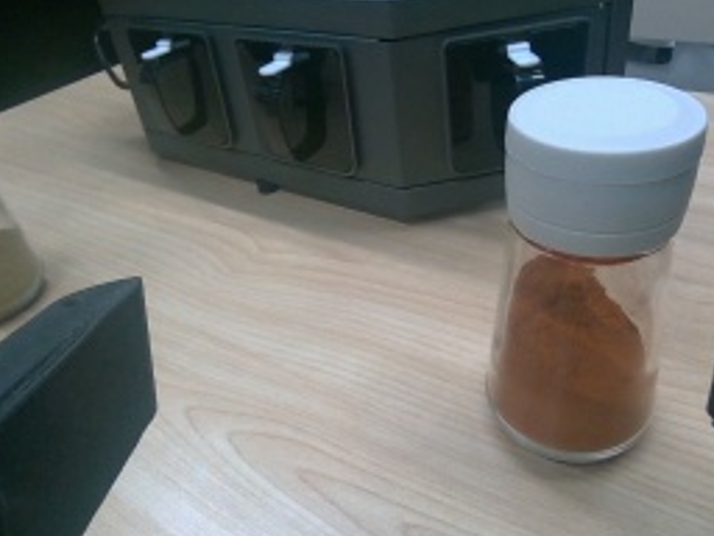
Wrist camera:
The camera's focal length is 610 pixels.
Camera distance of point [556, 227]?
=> 17.4 cm
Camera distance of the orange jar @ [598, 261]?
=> 17.6 cm
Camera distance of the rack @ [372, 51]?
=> 31.2 cm
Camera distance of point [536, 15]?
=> 30.5 cm
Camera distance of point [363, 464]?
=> 24.0 cm
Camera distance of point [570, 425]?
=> 21.1 cm
